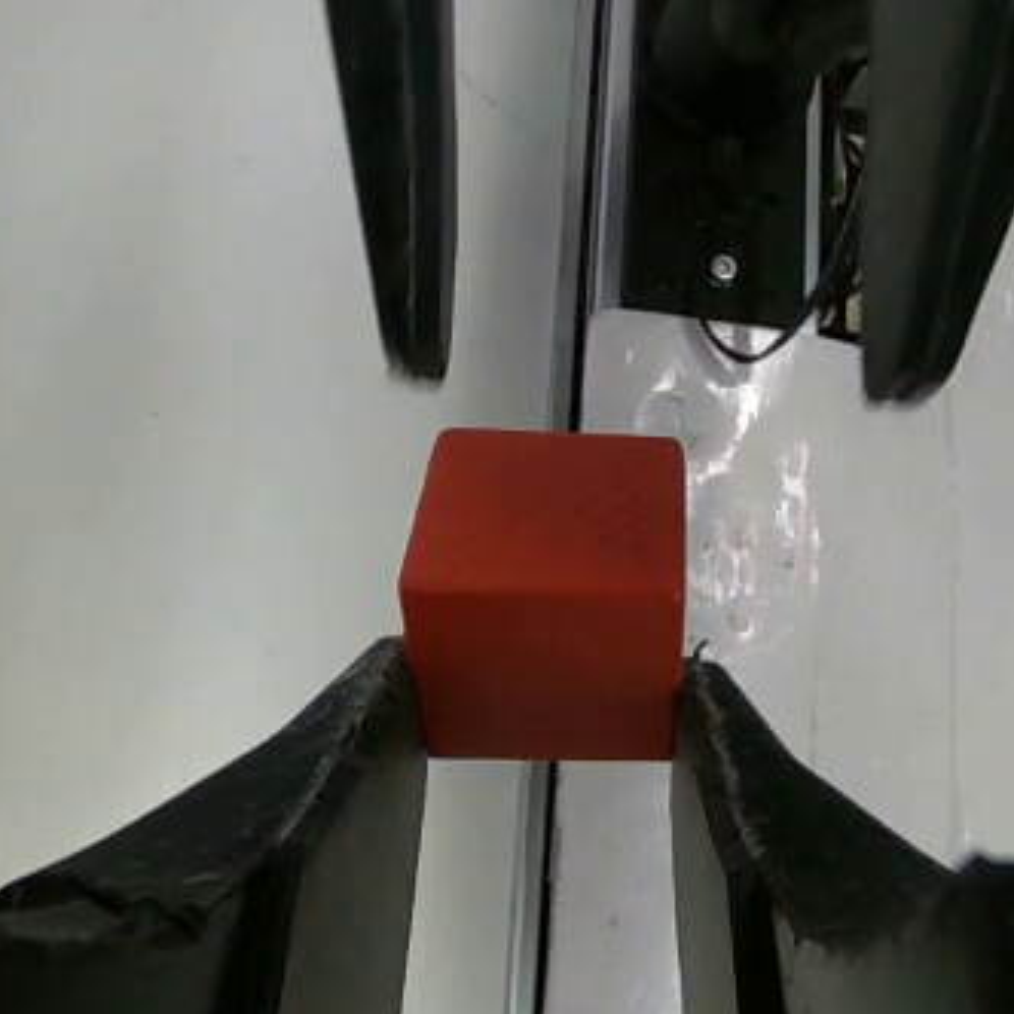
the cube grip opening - 1.2 inches
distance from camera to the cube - 5.0 inches
